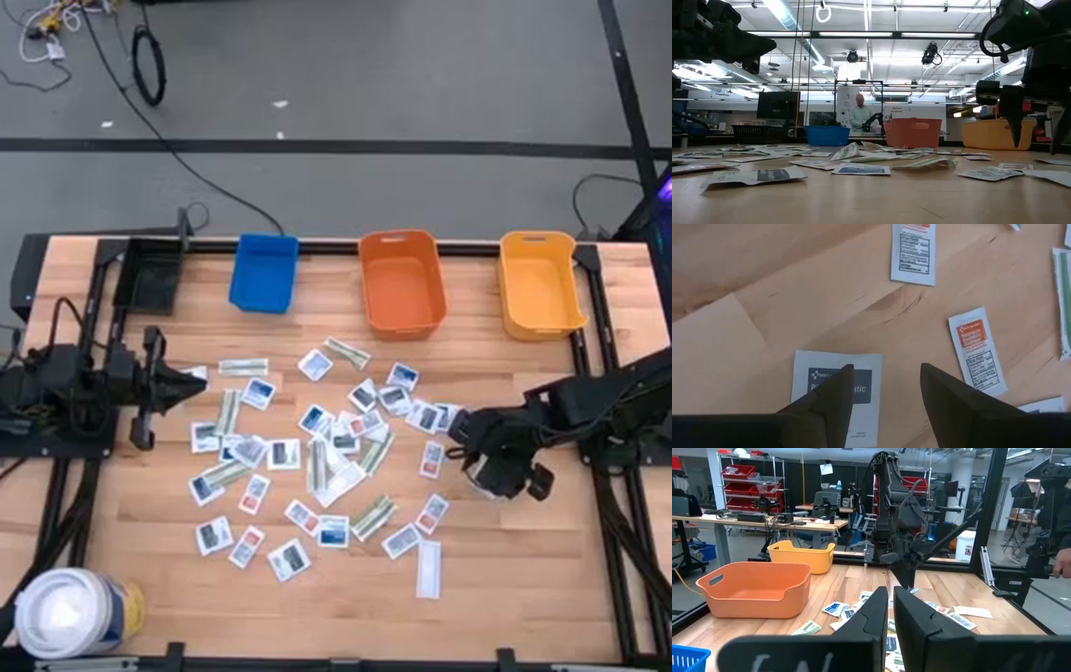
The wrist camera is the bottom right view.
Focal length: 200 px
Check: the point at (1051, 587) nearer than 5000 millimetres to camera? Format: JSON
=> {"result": true}
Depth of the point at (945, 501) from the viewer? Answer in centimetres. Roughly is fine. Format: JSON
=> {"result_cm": 407}
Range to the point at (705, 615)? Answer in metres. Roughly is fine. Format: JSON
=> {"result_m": 0.41}
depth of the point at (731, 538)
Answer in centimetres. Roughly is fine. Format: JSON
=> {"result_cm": 393}
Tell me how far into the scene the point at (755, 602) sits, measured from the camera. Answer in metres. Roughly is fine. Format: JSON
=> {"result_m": 0.39}
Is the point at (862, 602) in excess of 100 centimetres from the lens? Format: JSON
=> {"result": false}
